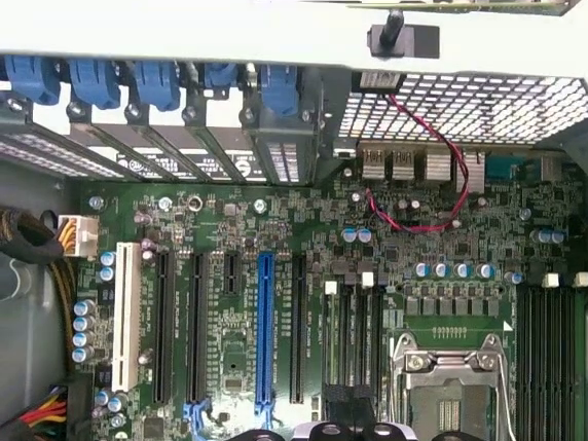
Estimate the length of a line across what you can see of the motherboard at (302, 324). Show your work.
Physical size ≈ 27.7 cm
Opposite edges: (85, 335), (531, 314)
Size in pixels = sqrt((531 - 85)^2 + (335 - 314)^2) = 446 px
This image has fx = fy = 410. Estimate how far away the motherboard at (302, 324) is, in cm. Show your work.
Depth = focal length * physical size / size in pixels = 410 * 27.7 / 446 = 25.5 cm
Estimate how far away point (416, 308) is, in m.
0.25
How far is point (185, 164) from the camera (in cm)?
20.8
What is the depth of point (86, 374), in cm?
24.0
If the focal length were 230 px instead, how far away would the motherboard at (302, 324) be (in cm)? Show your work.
Depth = focal length * physical size / size in pixels = 230 * 27.7 / 446 = 14.3 cm
